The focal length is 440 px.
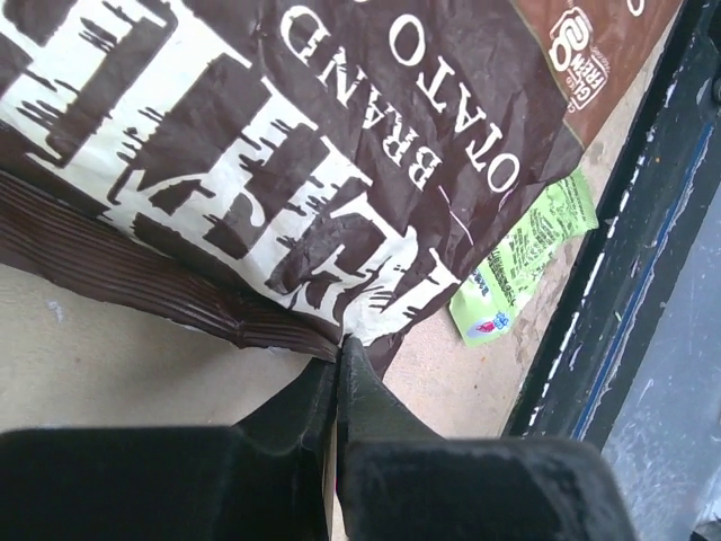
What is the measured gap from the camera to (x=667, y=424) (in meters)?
0.41

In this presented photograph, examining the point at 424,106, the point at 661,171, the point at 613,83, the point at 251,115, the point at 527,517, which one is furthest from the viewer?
the point at 661,171

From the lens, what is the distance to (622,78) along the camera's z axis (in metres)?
0.15

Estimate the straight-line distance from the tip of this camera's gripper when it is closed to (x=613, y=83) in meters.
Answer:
0.13

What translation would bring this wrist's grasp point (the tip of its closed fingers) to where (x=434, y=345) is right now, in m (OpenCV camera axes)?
(0.040, 0.009, 0.060)

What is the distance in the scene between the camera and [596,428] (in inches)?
12.74

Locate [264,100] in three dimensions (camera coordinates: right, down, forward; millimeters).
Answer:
(-21, -36, 90)

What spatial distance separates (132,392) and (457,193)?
0.12m

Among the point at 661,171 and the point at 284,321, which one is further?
the point at 661,171

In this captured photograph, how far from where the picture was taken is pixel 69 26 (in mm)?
77

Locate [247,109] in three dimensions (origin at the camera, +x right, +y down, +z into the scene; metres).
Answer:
(-0.024, -0.034, 0.089)

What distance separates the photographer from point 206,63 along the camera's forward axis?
85 millimetres

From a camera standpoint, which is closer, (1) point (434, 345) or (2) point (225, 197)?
(2) point (225, 197)

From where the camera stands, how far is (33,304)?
11.5 centimetres

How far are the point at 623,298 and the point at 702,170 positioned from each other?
109mm

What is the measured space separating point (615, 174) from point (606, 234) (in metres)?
0.04

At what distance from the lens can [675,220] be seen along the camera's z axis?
1.000 ft

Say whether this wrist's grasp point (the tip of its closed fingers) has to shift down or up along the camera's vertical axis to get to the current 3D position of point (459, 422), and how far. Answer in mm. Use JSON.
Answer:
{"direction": "down", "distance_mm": 55}

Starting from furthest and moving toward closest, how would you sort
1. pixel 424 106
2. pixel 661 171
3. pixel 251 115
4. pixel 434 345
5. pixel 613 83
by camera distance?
pixel 661 171 → pixel 434 345 → pixel 613 83 → pixel 424 106 → pixel 251 115

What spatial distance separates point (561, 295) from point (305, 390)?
8.26 inches

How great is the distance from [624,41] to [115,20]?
15.3cm

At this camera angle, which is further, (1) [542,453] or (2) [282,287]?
(2) [282,287]

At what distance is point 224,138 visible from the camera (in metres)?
0.09

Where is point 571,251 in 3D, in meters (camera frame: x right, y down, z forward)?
(0.120, -0.013, 0.254)

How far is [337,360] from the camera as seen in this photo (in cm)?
12.3

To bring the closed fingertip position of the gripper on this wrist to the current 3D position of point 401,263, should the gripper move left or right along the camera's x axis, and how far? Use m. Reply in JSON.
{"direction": "right", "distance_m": 0.019}

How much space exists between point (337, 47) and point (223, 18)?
0.02m
